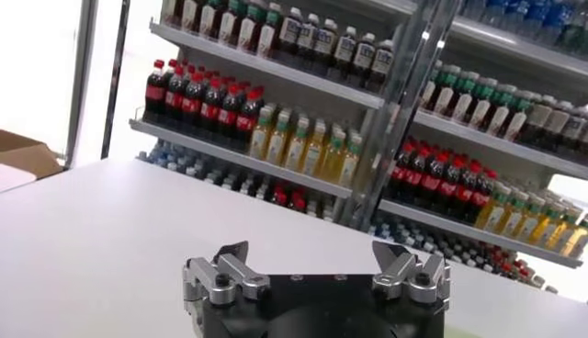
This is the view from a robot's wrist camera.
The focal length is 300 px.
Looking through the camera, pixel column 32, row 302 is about 28.1 centimetres away.
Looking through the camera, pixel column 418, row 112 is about 110.4 centimetres away.
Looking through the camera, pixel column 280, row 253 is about 48.4 centimetres away.
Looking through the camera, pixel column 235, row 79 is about 142.1 centimetres away.
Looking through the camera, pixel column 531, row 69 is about 125.8 centimetres away.
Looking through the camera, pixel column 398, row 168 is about 116.9 centimetres away.
